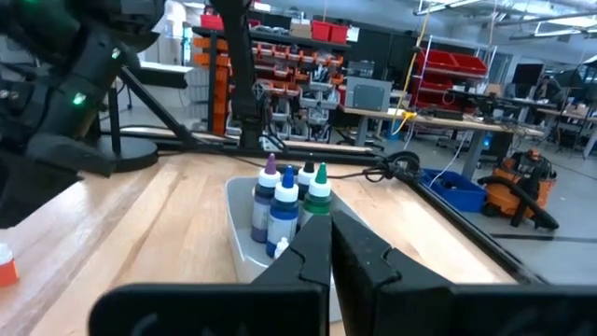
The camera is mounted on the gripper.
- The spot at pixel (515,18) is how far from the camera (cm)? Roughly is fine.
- Around 446 centimeters.
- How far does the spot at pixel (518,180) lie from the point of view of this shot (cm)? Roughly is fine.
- Close to 235 centimeters.
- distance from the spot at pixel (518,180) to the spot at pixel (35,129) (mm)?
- It's about 2848 millimeters.
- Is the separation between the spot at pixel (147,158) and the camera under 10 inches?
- No.
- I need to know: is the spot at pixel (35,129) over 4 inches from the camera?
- Yes.
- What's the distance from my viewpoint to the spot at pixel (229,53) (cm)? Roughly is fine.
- Close to 60 centimeters.
